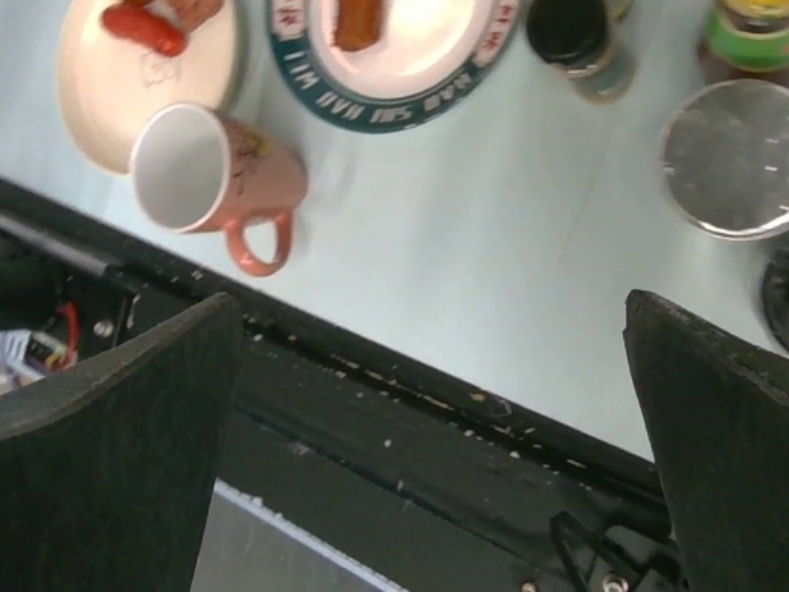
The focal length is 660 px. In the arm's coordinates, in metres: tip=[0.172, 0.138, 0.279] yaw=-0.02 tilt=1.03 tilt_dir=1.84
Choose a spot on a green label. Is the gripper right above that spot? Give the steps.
Green label: at (759, 52)
Going straight down, the gripper lands at: (623, 290)
Gap right in the image: about 0.073 m
Gap up in the image: about 0.088 m
Image right, in the arm's axes = (cos(yaw), sin(yaw)) = (cos(-0.02), sin(-0.02)) = (1.000, -0.020)
Image up, in the arm's axes = (-sin(yaw), cos(yaw)) = (0.020, 1.000)
Move = gap right * image right + gap up * image up = 0.073 * (1.000, -0.020) + 0.088 * (0.020, 1.000) = (0.075, 0.087) m
Target = tip + move = (0.172, 0.138) + (0.075, 0.087) = (0.247, 0.225) m
Length of the move = sqrt(0.075^2 + 0.087^2) = 0.115 m
Lined up (within 0.02 m)? 0.115 >= 0.02, so no
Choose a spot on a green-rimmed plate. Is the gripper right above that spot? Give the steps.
Green-rimmed plate: at (383, 89)
Going straight down, the gripper lands at: (623, 290)
Gap right in the image: about -0.159 m
Gap up in the image: about 0.138 m
Image right, in the arm's axes = (cos(yaw), sin(yaw)) = (cos(-0.02), sin(-0.02)) = (1.000, -0.020)
Image up, in the arm's axes = (-sin(yaw), cos(yaw)) = (0.020, 1.000)
Move = gap right * image right + gap up * image up = -0.159 * (1.000, -0.020) + 0.138 * (0.020, 1.000) = (-0.156, 0.141) m
Target = tip + move = (0.172, 0.138) + (-0.156, 0.141) = (0.016, 0.279) m
Length of the move = sqrt((-0.156)^2 + 0.141^2) = 0.210 m
Lined up (within 0.02 m)? 0.210 >= 0.02, so no
